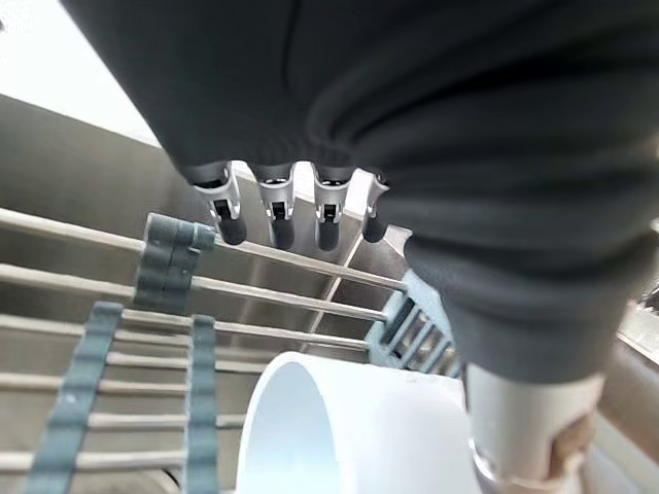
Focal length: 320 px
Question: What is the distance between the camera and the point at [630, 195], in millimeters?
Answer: 46 millimeters

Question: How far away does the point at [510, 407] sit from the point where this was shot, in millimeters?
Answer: 68 millimeters

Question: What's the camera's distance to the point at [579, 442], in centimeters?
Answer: 6.9 centimeters

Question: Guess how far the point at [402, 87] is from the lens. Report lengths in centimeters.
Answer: 5.2 centimeters

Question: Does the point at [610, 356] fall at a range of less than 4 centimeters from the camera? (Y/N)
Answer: N

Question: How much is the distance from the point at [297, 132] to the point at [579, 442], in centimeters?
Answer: 9.1 centimeters

